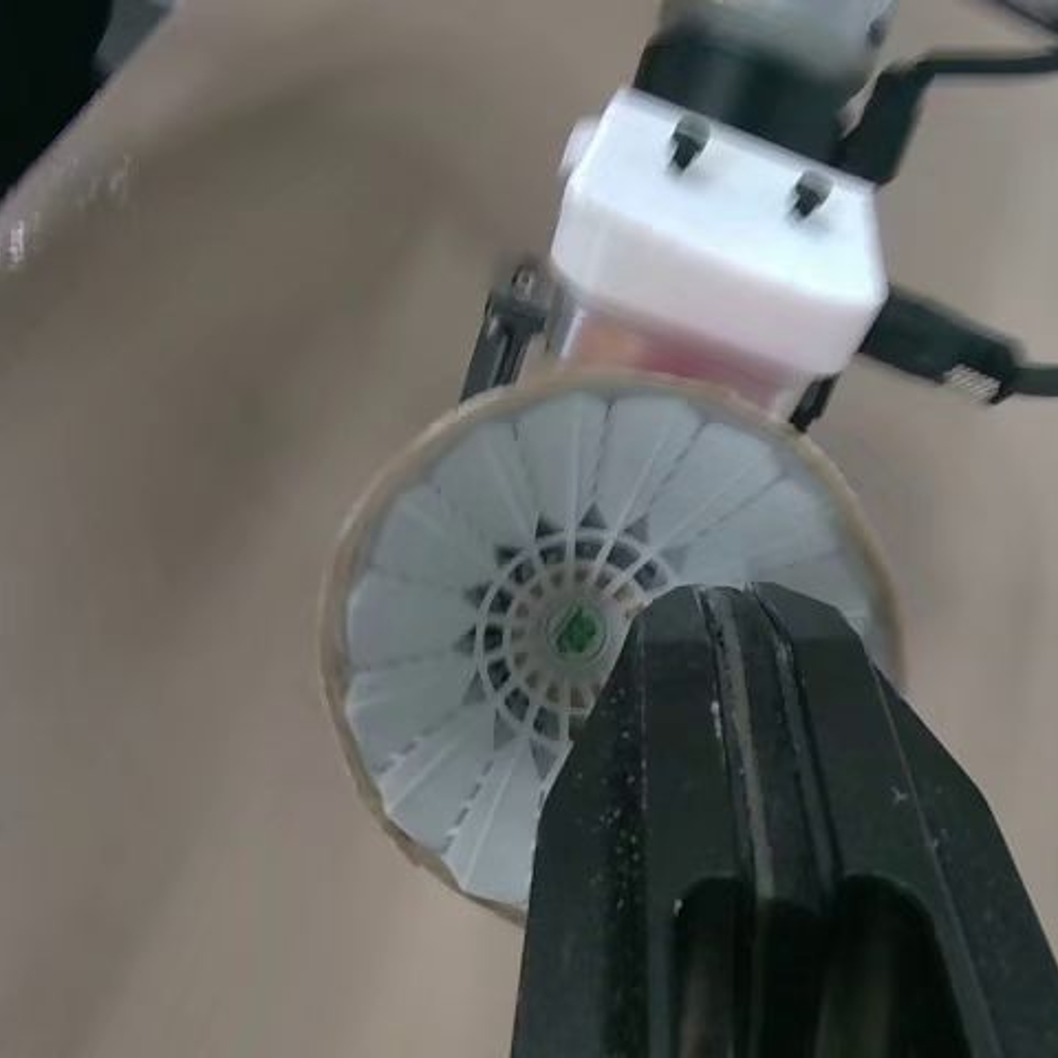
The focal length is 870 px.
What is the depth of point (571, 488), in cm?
10.8
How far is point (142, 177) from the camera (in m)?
0.25
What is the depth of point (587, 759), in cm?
6.7
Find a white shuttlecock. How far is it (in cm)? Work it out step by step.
Pixel: (503, 556)
Opposite edges: (348, 749), (815, 448)
Size in pixels = √((815 − 348)² + (749 − 448)²) = 556 px
Actual size ≈ 6.5 cm
Distance = focal length × actual size / size in pixels = 870 × 6.5 / 556 = 10.2 cm
